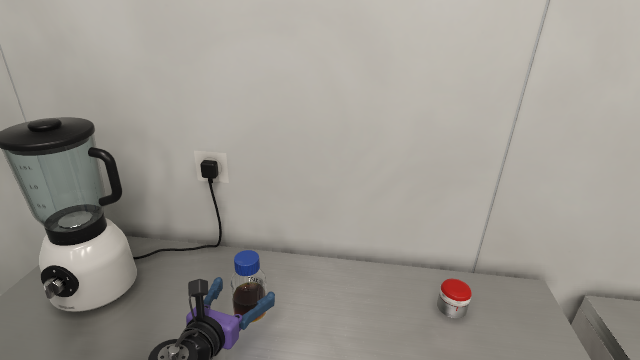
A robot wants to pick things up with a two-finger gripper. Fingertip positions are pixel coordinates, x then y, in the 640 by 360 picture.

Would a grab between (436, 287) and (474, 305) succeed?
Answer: Yes

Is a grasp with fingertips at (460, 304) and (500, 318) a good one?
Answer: No

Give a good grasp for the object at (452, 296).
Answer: [[434, 292], [474, 305]]

